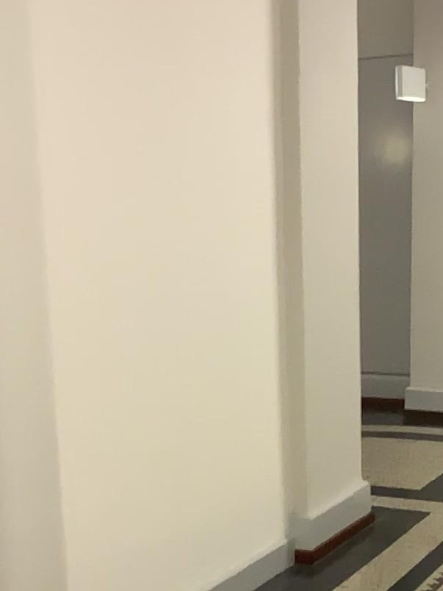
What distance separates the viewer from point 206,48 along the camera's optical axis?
4343mm

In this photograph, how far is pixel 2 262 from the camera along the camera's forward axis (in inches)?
140

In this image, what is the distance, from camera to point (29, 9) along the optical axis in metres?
3.50

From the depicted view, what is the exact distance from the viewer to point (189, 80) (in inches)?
167

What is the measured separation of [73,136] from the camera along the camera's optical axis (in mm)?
3569

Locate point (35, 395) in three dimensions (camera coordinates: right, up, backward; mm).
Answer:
(-554, -299, -3561)

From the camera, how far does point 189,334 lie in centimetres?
427

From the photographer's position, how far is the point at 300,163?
16.3 feet

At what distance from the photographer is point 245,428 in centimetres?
471

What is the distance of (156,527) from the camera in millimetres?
4054
